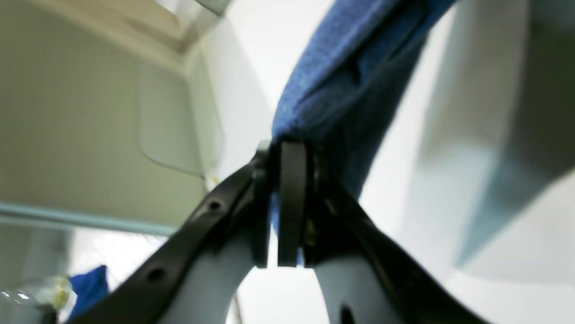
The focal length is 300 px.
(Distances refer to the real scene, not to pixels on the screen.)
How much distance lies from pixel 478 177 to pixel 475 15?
10.8cm

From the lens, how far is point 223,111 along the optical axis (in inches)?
17.74

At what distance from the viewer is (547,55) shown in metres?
0.160

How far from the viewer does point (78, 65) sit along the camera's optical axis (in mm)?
421

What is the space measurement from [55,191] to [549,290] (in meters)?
0.368

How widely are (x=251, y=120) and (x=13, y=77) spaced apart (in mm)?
266

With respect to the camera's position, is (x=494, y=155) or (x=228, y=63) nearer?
(x=494, y=155)

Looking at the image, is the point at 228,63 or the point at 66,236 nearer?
the point at 228,63

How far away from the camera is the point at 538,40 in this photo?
165mm

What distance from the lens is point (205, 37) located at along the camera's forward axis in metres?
0.614

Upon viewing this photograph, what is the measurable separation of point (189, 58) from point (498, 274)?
66.6 cm

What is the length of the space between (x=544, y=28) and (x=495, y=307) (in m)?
0.153

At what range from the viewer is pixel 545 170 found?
14.6 cm

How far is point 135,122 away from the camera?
420 mm

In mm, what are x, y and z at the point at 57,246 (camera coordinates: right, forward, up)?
(-822, 1037, -301)

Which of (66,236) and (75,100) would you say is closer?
(75,100)

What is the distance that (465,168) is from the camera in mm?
176

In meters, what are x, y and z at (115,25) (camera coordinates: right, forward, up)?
(-0.329, 0.578, 0.260)

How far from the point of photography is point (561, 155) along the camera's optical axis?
144 millimetres

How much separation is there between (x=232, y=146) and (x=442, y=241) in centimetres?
28.6

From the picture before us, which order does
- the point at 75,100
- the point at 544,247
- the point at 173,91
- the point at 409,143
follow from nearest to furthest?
the point at 544,247 < the point at 409,143 < the point at 75,100 < the point at 173,91

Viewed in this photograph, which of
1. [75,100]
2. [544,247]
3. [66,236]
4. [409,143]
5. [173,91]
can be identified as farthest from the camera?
[66,236]

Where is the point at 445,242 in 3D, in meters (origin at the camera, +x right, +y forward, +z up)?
(0.093, 0.172, -0.047)
